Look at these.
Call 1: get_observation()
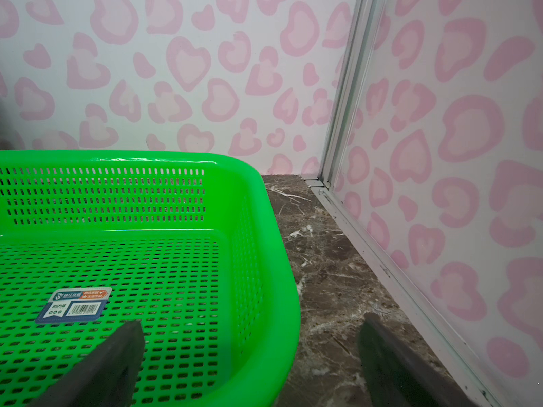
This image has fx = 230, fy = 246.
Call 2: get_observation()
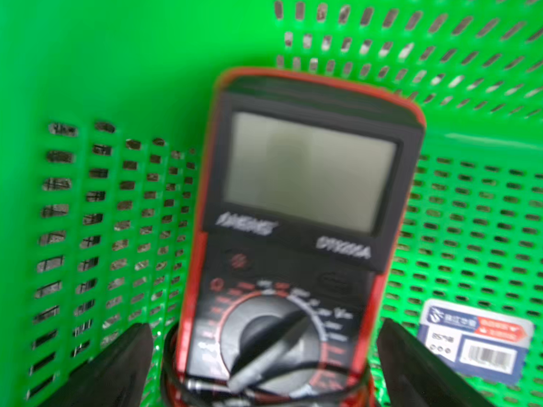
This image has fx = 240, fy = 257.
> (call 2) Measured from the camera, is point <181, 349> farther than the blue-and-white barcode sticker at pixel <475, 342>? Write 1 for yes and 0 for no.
0
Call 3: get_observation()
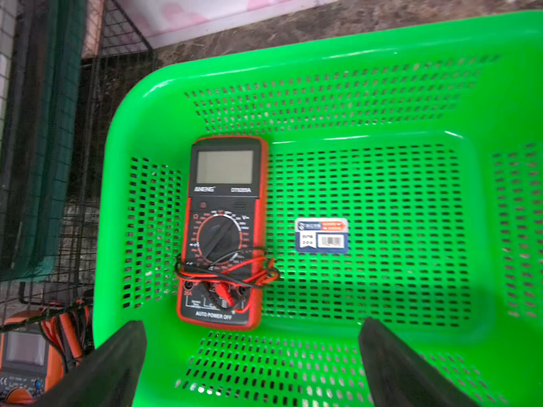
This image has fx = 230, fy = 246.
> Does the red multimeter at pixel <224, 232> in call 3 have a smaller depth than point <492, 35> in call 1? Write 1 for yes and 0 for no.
1
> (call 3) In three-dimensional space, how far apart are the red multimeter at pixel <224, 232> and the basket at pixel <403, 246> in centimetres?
Approximately 18.0 cm
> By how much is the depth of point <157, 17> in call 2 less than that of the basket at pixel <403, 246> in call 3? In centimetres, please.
17.0 cm
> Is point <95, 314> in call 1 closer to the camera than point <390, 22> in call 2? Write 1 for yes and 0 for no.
0
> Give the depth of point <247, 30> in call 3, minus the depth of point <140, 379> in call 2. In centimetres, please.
20.9 cm
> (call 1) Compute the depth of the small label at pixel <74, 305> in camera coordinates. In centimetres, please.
Approximately 20.2 cm
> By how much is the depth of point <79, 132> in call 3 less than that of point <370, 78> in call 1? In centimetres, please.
22.9 cm
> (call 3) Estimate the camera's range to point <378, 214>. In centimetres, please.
Approximately 25.3 cm
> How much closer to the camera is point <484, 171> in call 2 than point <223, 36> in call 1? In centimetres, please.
25.4 cm
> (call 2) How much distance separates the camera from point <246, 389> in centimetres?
Approximately 10.1 cm
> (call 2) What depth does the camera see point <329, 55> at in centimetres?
Approximately 9.7 cm
